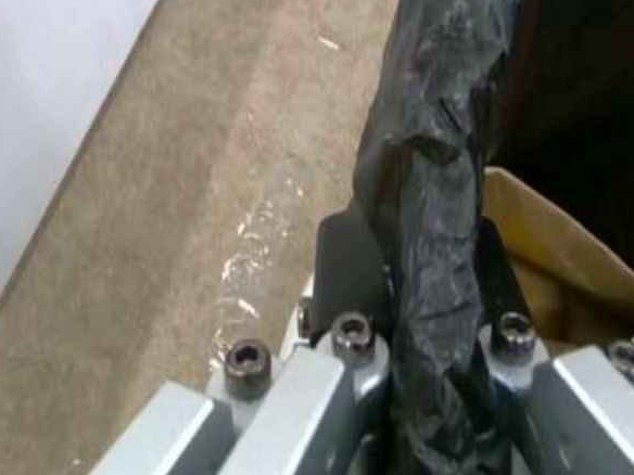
Estimate depth: the spot at (108, 68). Report lengths in millimetres.
590
i need the depth for the spot at (40, 15)
Report lengths in millimetres.
473
Which object has the greater depth, the spot at (335, 89) or the spot at (46, 4)?
spot at (335, 89)
